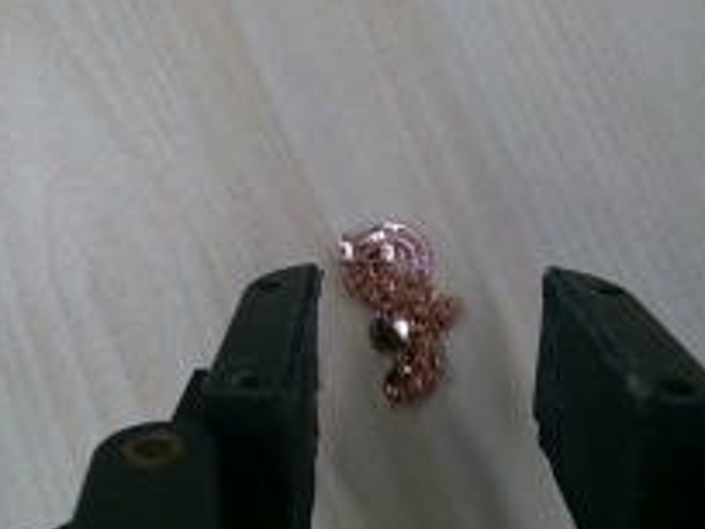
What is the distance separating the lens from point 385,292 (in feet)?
0.41

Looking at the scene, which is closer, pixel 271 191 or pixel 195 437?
pixel 195 437

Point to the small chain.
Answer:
(395,309)

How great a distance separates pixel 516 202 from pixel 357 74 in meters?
0.03

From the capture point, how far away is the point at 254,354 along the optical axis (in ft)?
0.26

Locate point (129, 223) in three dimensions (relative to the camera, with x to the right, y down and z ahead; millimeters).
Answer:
(-37, -7, 126)

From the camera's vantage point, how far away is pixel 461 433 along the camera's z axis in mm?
122

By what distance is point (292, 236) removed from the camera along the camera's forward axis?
0.12 meters

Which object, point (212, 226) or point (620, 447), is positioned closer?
point (620, 447)

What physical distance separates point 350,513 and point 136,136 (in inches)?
2.83

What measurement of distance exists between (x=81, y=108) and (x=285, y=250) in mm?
43

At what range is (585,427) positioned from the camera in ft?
0.27

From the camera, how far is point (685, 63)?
0.13 m

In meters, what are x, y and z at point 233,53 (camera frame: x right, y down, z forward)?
(-0.020, -0.036, 0.128)

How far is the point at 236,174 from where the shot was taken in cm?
12.6

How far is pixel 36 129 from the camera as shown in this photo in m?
0.13

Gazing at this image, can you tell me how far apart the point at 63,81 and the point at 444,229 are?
0.07m

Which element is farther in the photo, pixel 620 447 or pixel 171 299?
pixel 171 299
